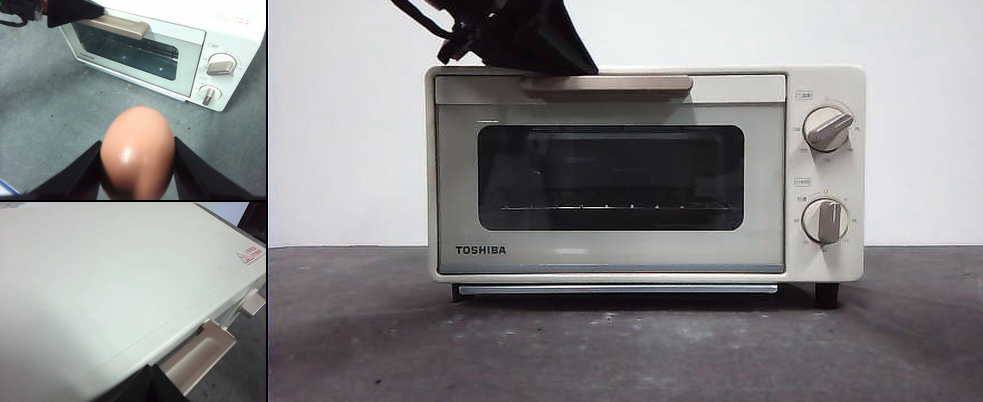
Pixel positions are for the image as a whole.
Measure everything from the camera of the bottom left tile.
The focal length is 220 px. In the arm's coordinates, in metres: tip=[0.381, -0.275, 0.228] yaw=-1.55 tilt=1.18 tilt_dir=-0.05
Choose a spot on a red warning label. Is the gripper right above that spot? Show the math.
Red warning label: at (251, 255)
Going straight down, the gripper lands at: (153, 370)
Offset right in the picture ~ 0.105 m
Offset up in the picture ~ 0.147 m
Picture right, in the arm's axes = (cos(yaw), sin(yaw)) = (cos(-1.55), sin(-1.55)) = (0.021, -1.000)
Picture up, in the arm's axes = (-sin(yaw), cos(yaw)) = (1.000, 0.021)
Move = offset right * picture right + offset up * picture up = 0.105 * (0.021, -1.000) + 0.147 * (1.000, 0.021) = (0.149, -0.102) m
New position = tip + move = (0.381, -0.275) + (0.149, -0.102) = (0.530, -0.377) m
Distance to move = sqrt(0.149**2 + (-0.102)**2) = 0.181 m
Lined up (within 0.02 m)? 0.181 >= 0.02, so no
